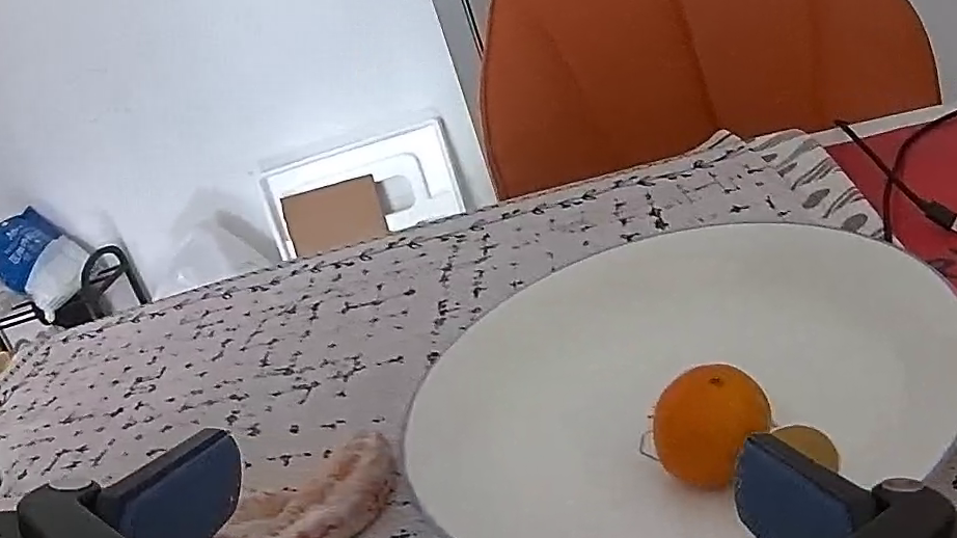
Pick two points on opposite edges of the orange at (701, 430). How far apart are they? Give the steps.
Actual size ≈ 4.1 cm
Endpoints: (672, 473), (742, 371)
Apparent size = √((742 − 672)² + (473 − 371)²) = 124 px
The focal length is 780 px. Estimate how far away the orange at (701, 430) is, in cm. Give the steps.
Distance = focal length × actual size ÷ apparent size = 780 × 4.1 ÷ 124 = 25.8 cm
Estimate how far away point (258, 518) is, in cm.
29.9
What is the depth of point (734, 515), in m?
0.230
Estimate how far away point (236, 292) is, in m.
0.574
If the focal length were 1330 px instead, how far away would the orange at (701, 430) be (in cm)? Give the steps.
Distance = focal length × actual size ÷ apparent size = 1330 × 4.1 ÷ 124 = 44.0 cm
